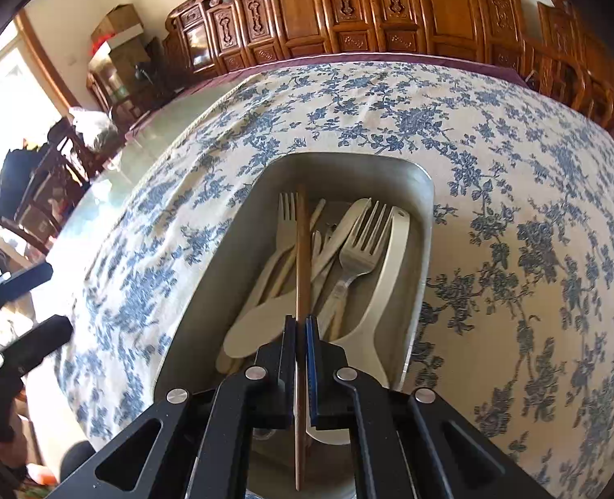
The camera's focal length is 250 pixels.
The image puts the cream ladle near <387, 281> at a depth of 15 centimeters.
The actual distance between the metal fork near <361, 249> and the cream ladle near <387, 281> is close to 4 centimeters.
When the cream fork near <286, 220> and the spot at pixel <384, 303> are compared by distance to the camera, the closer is the spot at pixel <384, 303>.
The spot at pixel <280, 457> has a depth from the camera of 12 centimeters.
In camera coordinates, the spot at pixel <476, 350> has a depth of 13 centimeters.
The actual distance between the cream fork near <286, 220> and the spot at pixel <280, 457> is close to 18 centimeters.
